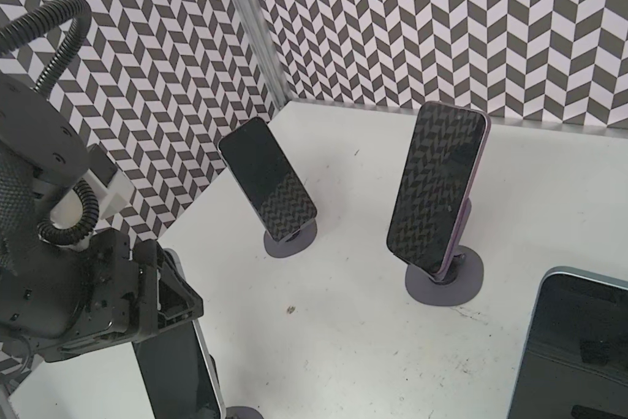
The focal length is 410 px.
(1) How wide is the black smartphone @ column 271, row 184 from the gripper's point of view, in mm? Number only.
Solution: 71
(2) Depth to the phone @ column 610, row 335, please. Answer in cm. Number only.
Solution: 23.3
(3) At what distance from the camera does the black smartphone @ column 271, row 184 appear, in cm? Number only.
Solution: 53.8
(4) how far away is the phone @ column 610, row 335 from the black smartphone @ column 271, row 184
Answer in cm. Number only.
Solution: 38.5
